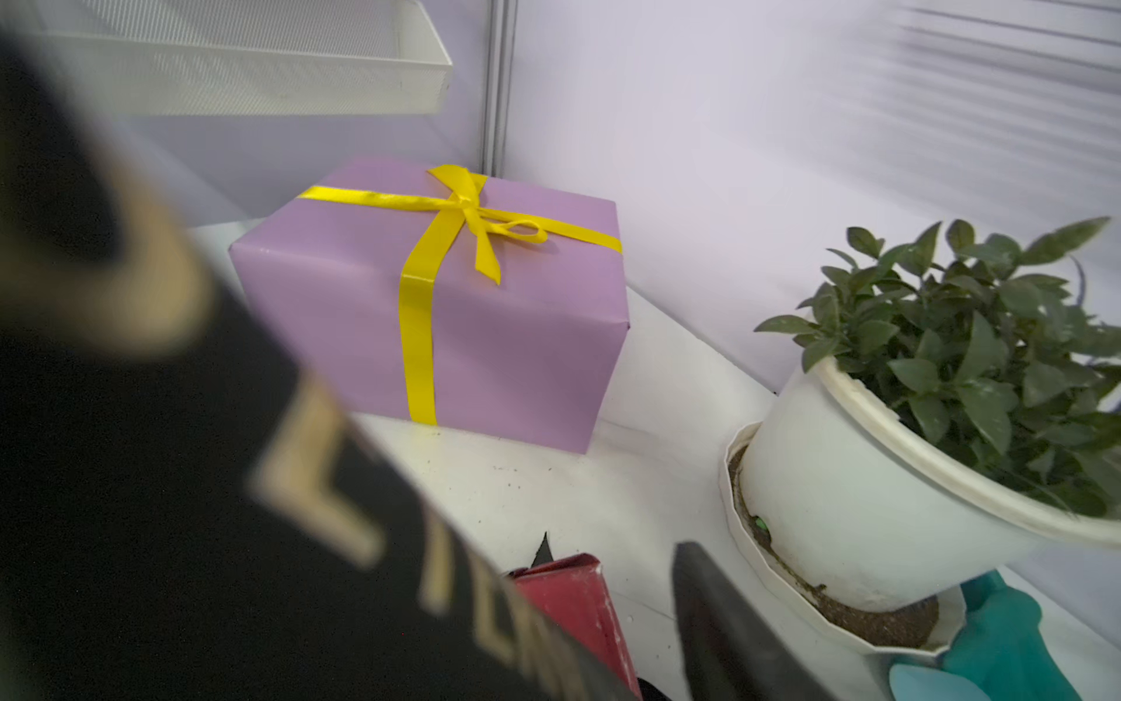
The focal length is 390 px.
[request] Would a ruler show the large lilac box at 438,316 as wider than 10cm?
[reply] yes
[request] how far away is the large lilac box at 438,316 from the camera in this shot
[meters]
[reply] 0.239m
